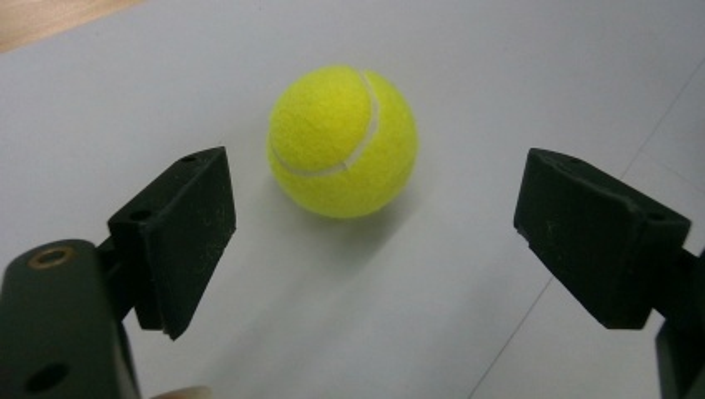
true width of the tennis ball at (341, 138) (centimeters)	6.0
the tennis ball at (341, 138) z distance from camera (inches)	5.1
